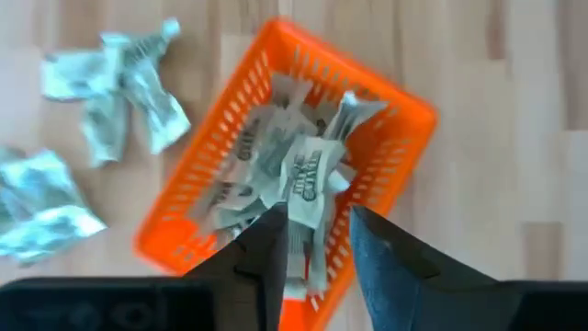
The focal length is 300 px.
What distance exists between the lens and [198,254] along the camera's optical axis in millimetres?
177

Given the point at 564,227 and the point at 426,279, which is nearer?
the point at 426,279

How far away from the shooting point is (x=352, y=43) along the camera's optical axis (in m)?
0.228

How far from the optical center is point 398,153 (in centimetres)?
18.4

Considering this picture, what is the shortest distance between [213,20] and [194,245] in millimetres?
165

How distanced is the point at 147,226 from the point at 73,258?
96 mm

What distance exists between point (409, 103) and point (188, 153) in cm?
13.0

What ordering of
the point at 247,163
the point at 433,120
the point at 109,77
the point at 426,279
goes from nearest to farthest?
the point at 426,279 → the point at 433,120 → the point at 247,163 → the point at 109,77

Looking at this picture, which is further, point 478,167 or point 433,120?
point 478,167

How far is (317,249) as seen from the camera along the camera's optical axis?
0.559 ft

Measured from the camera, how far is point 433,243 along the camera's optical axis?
0.221m

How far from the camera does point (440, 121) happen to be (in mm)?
227

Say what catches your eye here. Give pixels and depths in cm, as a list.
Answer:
- orange bin [401, 112]: 18.4 cm

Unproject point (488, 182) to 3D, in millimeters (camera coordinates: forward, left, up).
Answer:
(225, -147, -11)

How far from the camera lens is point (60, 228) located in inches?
8.03

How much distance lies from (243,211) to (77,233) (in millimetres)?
129

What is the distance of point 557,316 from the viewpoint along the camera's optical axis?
0.119ft

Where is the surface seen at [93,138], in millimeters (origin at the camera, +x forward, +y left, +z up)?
(212, 146, 21)
